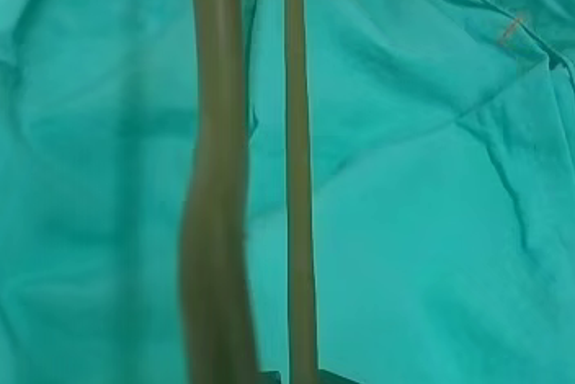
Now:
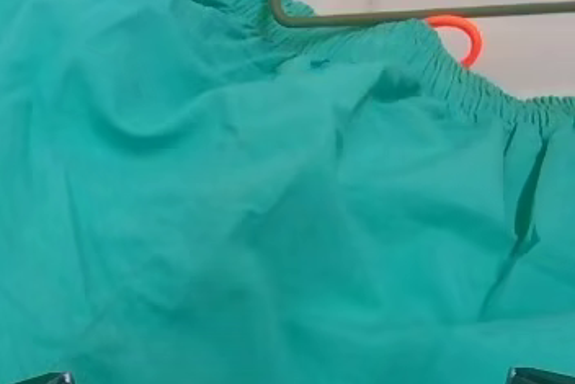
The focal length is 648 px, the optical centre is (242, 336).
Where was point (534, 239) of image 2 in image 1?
[255, 122]
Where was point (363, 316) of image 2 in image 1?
[89, 263]
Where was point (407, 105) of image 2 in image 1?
out of view
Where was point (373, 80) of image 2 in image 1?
out of view
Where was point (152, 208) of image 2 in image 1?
out of view
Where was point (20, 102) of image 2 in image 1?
out of view
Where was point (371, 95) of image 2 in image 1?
out of view
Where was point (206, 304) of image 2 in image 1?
out of view
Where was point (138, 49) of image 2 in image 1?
out of view
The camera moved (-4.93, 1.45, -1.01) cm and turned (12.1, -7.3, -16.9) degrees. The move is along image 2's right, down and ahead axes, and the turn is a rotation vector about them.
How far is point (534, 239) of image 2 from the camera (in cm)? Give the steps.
In image 1: (255, 122)
Lens distortion: small
Without the rotation = (255, 122) rotated by (-12.1, 7.3, 16.9) degrees = (376, 286)
Shift in x = 376 - 534 = -158 px
Pixels from centre = 376 - 242 = 134 px
Depth = (focal length * move right - pixels from centre * move ahead) / shift = (648 * (-4.93) - 134 * (-1.01)) / (-158) = (-3194.64 - (-135.34)) / (-158) = -3059.3 / (-158) = 19.4 cm
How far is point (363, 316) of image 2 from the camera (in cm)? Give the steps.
In image 1: (89, 263)
Lens distortion: small
Without the rotation = (89, 263) rotated by (-12.1, 7.3, 16.9) degrees = (181, 370)
Shift in x = 181 - 363 = -182 px
Pixels from centre = 181 - 242 = -61 px
Depth = (focal length * move right - pixels from centre * move ahead) / shift = (648 * (-4.93) - (-61) * (-1.01)) / (-182) = (-3194.64 - 61.61) / (-182) = -3256.25 / (-182) = 17.9 cm
